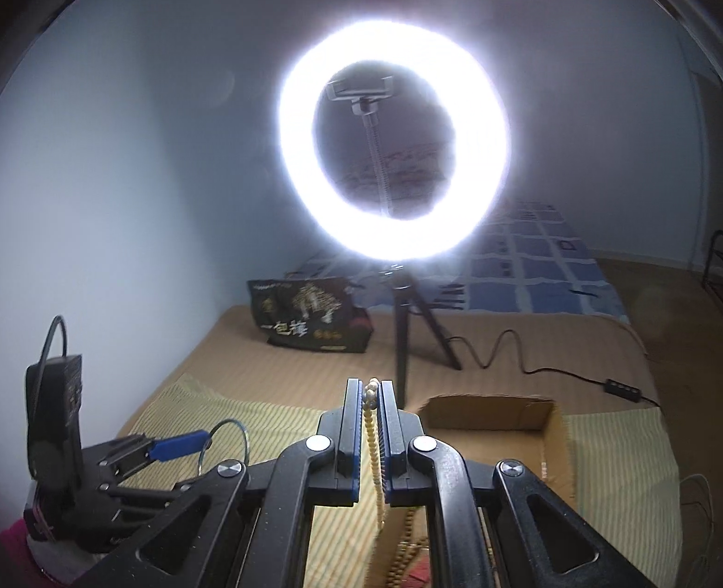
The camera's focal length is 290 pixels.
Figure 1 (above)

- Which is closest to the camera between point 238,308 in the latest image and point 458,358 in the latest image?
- point 458,358 in the latest image
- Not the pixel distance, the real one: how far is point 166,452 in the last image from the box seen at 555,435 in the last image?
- around 38.4 cm
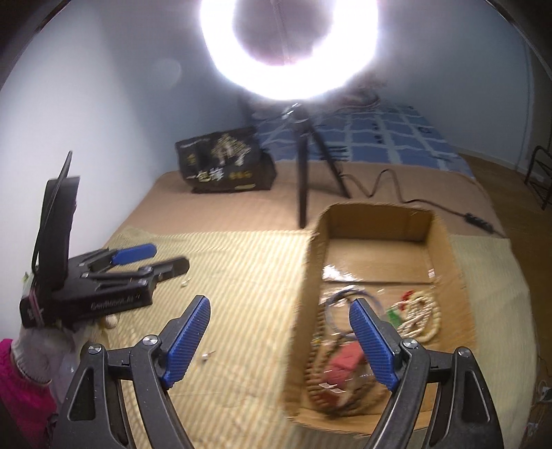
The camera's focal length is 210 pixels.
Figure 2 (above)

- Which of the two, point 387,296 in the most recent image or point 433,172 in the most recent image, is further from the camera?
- point 433,172 in the most recent image
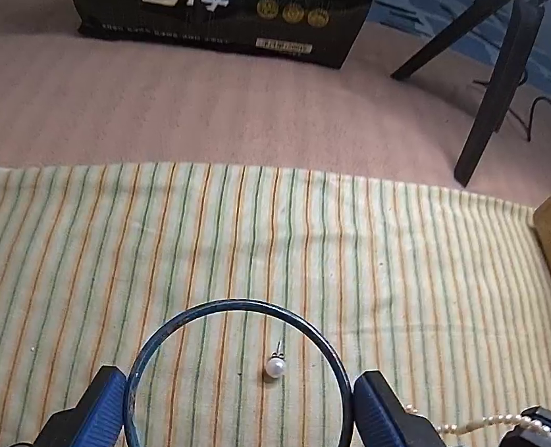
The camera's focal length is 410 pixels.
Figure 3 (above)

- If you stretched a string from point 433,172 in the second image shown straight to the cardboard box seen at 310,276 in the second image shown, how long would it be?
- around 44.7 cm
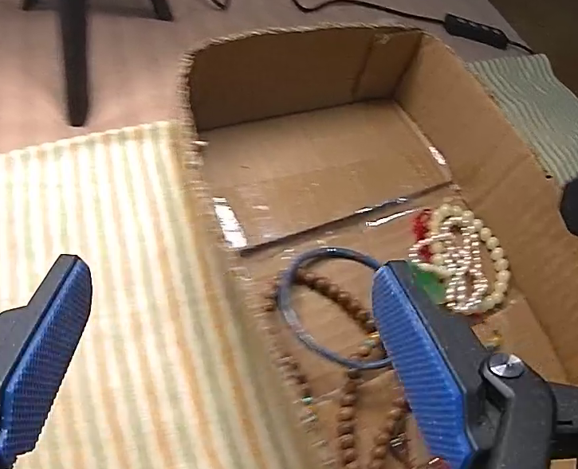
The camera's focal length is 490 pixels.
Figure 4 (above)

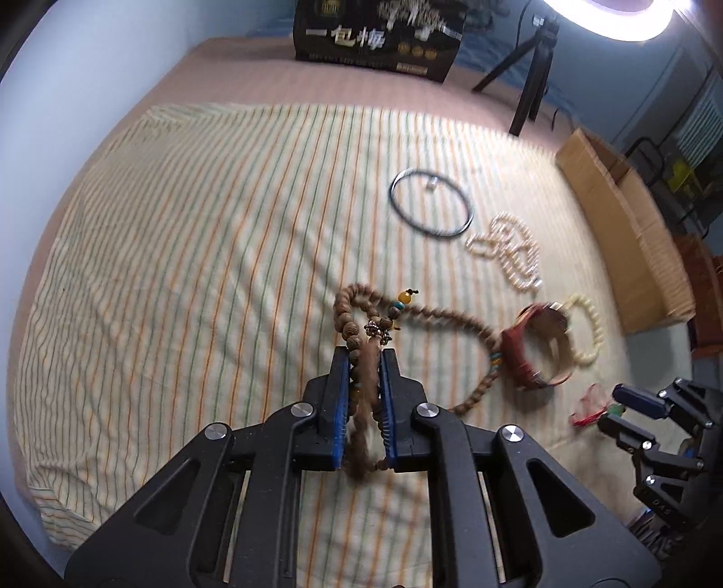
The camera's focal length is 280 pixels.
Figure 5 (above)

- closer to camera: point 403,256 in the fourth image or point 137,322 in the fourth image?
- point 137,322 in the fourth image
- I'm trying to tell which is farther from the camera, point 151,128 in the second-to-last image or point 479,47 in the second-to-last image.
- point 479,47 in the second-to-last image
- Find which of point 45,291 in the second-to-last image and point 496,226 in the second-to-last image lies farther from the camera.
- point 496,226 in the second-to-last image
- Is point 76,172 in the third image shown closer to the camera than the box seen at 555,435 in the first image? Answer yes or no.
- yes
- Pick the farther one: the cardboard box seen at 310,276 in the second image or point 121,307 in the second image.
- the cardboard box seen at 310,276 in the second image
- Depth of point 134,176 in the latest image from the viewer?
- around 17.8 cm
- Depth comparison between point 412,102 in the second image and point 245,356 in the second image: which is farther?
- point 412,102 in the second image
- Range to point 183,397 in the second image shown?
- around 19.0 cm
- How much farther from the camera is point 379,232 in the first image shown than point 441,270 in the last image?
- 13.4 cm
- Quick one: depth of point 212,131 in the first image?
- around 64.1 cm
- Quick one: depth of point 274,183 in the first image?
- around 90.4 cm
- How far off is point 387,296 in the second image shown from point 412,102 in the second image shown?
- around 153.4 cm
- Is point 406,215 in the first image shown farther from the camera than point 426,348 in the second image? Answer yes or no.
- yes
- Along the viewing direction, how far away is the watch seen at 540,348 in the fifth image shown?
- around 17.0 cm
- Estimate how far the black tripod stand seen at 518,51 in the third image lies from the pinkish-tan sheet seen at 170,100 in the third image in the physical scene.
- around 25.5 cm
